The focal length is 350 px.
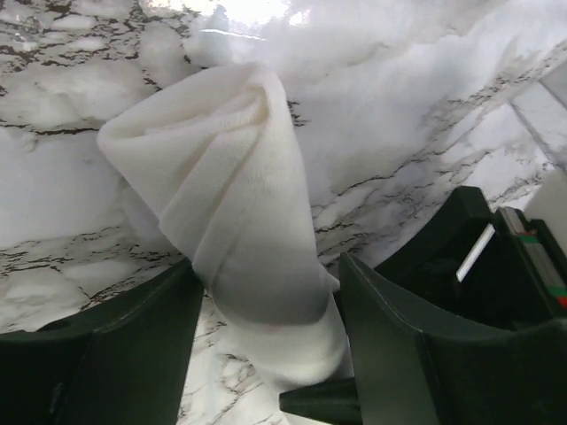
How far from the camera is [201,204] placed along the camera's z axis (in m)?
0.114

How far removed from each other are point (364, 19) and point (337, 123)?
41mm

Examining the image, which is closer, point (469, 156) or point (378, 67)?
point (378, 67)

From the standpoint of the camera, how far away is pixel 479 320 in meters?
0.142

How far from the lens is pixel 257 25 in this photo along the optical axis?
116 millimetres

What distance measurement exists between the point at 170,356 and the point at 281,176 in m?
0.066

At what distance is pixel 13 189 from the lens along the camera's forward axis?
10.4cm

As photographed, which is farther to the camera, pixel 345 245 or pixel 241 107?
pixel 345 245

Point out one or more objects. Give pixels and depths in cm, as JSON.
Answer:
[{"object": "roll", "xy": [235, 195], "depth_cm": 11.3}]

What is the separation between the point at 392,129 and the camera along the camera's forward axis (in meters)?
0.172

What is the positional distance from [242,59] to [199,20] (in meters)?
0.018

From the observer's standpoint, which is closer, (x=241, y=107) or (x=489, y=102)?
(x=241, y=107)

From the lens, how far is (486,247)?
0.145m

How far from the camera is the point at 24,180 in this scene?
0.104m

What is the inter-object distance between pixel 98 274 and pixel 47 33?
3.22 inches

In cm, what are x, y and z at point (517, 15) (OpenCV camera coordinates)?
(12.0, -10.4, 17.7)

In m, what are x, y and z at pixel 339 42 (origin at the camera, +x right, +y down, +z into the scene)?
(0.021, -0.068, 0.135)

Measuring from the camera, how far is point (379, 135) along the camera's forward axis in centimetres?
17.0
